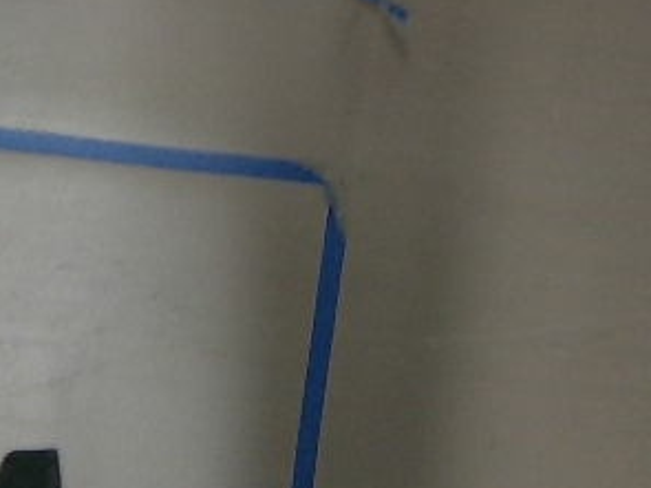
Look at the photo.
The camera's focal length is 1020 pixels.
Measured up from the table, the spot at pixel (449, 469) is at 0.000 m.
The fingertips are 0.301 m off the table.
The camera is 0.451 m above the table.
